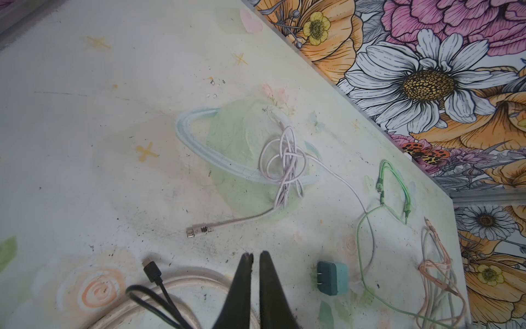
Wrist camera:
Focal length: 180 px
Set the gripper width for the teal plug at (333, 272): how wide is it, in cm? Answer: 5.1 cm.
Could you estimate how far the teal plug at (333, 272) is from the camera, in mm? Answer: 285 mm.
